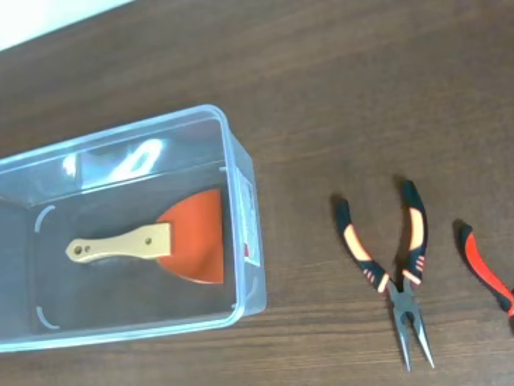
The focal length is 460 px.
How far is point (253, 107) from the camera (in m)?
0.48
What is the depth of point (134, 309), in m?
0.49
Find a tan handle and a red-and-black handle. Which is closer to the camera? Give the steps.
Tan handle: pixel (145, 243), depth ~ 47.5 cm
Red-and-black handle: pixel (375, 274), depth ~ 40.4 cm
Comparison: 40.4 < 47.5
Closer: red-and-black handle
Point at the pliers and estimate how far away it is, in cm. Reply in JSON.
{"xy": [407, 310], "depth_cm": 39.6}
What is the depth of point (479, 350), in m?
0.38
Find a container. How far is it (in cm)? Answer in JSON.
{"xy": [86, 188], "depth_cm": 52.4}
